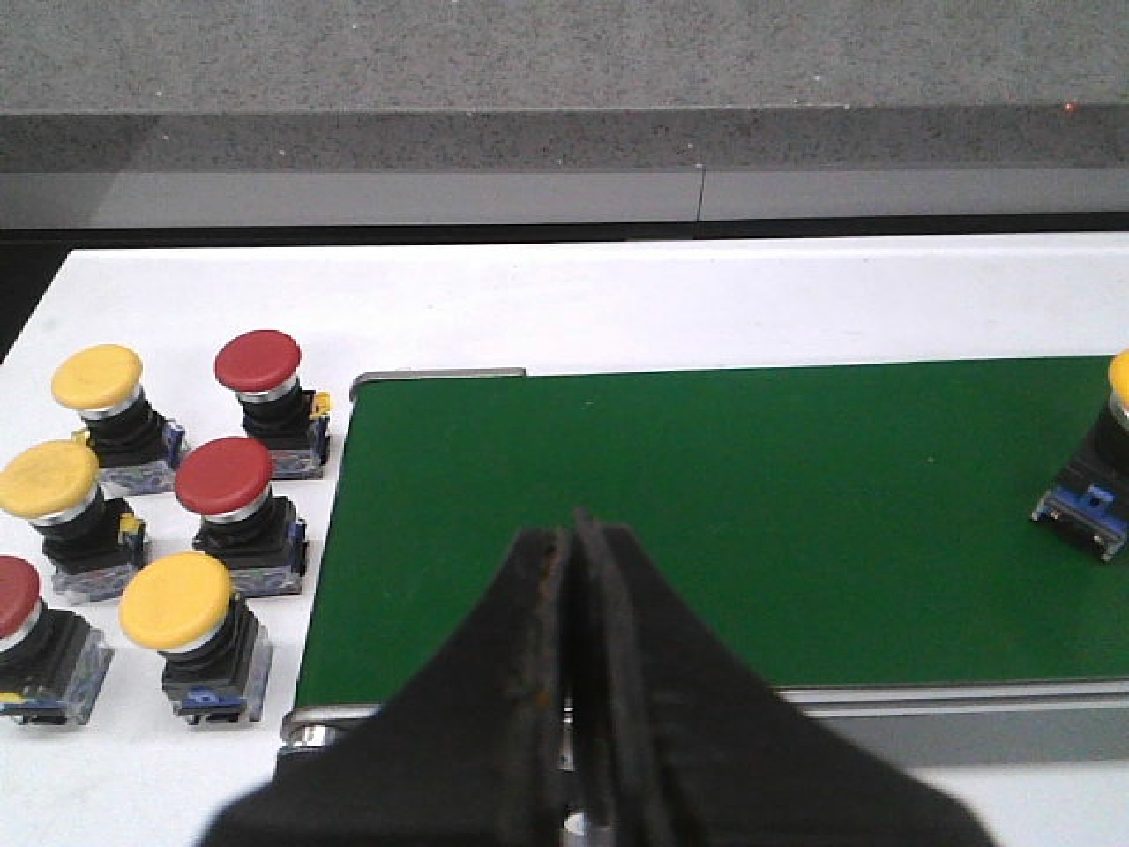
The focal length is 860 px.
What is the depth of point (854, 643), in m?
0.298
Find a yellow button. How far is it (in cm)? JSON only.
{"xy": [173, 600], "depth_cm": 30.9}
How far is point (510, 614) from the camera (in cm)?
9.0
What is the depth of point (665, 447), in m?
0.361
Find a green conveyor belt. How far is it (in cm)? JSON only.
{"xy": [837, 512], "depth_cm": 33.6}
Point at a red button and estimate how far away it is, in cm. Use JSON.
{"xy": [256, 360], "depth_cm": 39.1}
